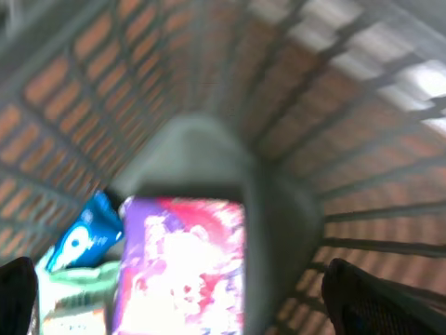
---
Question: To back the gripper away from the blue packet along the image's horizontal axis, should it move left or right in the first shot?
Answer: Right.

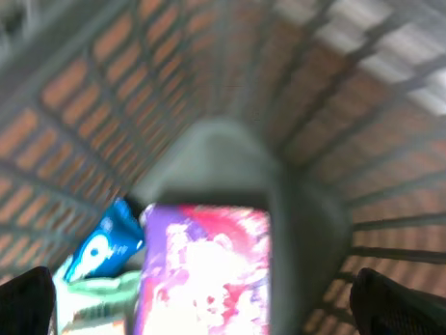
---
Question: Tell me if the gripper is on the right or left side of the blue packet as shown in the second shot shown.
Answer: Right.

